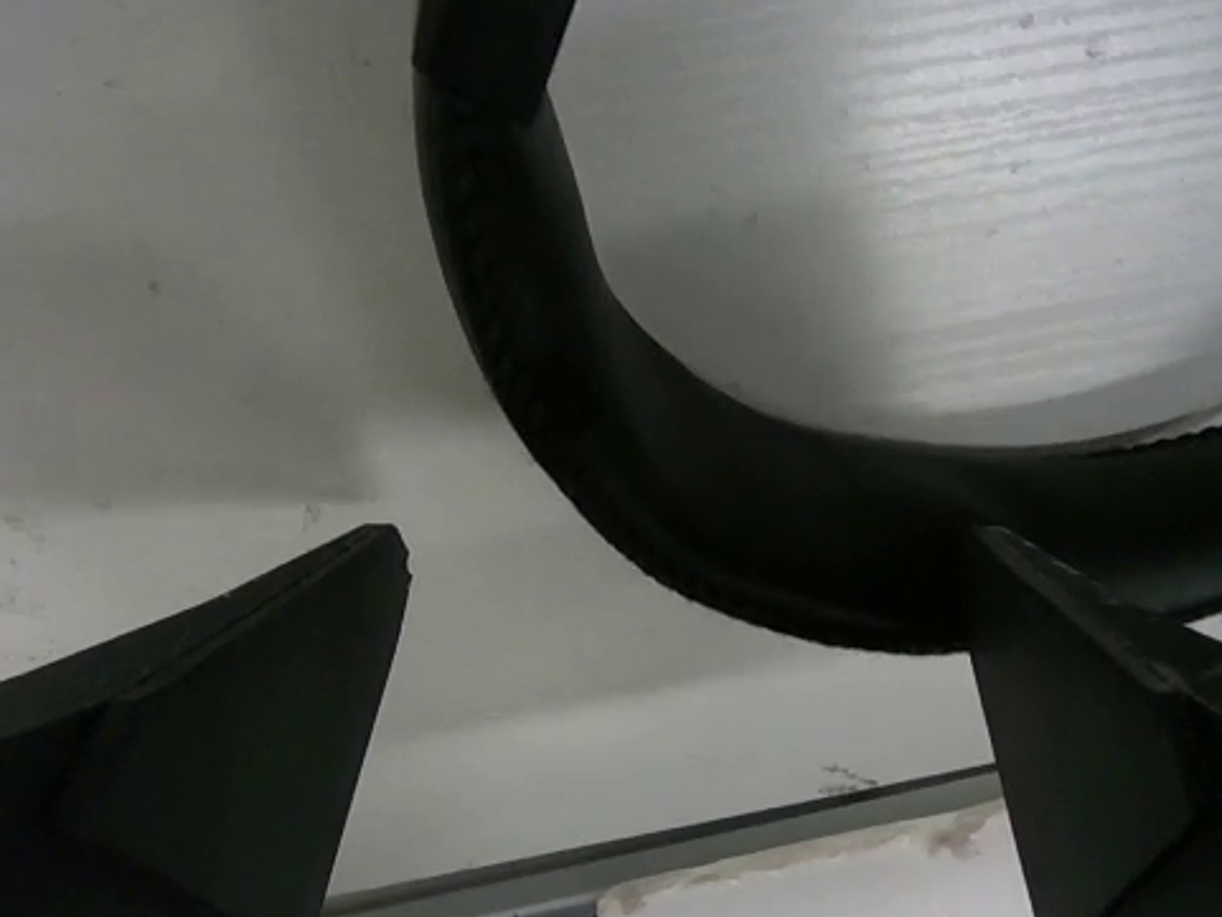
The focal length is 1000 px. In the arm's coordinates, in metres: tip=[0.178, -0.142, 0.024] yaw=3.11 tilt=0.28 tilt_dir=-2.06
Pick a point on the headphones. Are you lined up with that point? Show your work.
Headphones: at (814, 534)
Spot straight below the gripper: (694, 544)
Gap right in the picture ≈ 0.018 m
Gap up in the picture ≈ 0.002 m
Picture right, in the arm's axes = (cos(yaw), sin(yaw)) = (cos(3.11), sin(3.11)) = (-1.000, 0.032)
Picture up, in the arm's axes = (-sin(yaw), cos(yaw)) = (-0.032, -1.000)
Move = gap right × picture right + gap up × picture up = 0.018 × (-1.000, 0.032) + 0.002 × (-0.032, -1.000) = (-0.018, -0.001) m
New position = tip + move = (0.178, -0.142) + (-0.018, -0.001) = (0.160, -0.143) m
Distance to move = √((-0.018)² + (-0.001)²) = 0.018 m
Lined up (within 0.02 m)? 0.018 < 0.02, so yes
